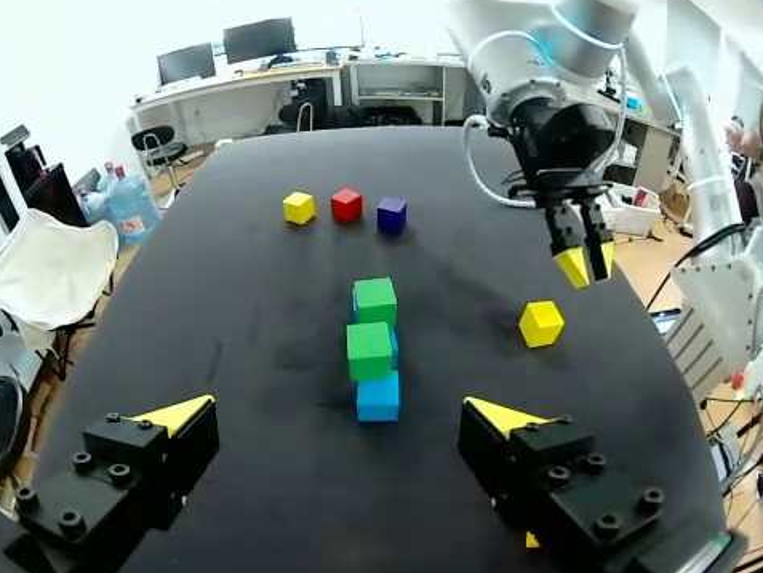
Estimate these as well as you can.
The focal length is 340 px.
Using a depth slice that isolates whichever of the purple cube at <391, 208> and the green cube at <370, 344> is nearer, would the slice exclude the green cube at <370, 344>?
no
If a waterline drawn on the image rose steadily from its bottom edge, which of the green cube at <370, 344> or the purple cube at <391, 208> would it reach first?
the green cube
